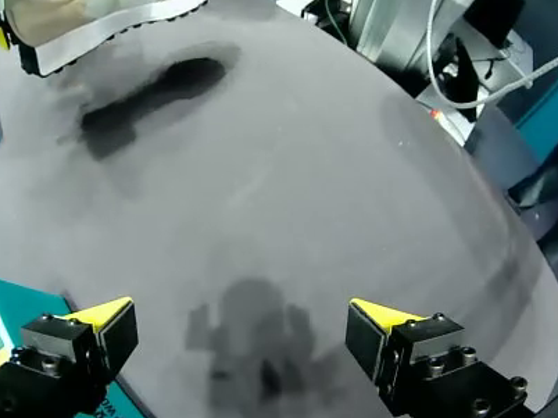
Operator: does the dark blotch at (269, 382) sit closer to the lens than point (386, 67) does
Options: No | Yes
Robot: Yes
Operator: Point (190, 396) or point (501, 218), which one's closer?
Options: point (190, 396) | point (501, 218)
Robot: point (190, 396)
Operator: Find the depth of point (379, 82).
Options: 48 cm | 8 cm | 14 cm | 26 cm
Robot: 48 cm
